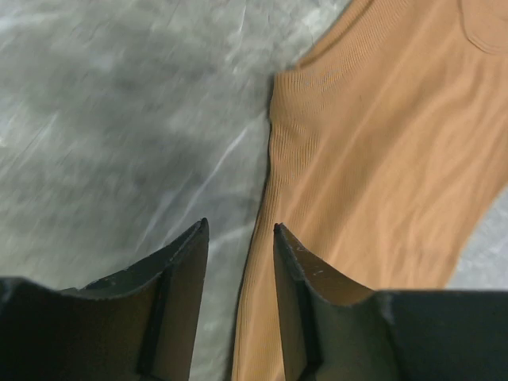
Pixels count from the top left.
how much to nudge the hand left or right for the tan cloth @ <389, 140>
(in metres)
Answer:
0.105 m right.
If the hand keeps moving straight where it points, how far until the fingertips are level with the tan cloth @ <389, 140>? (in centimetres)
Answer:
I'd say 9.3 cm.
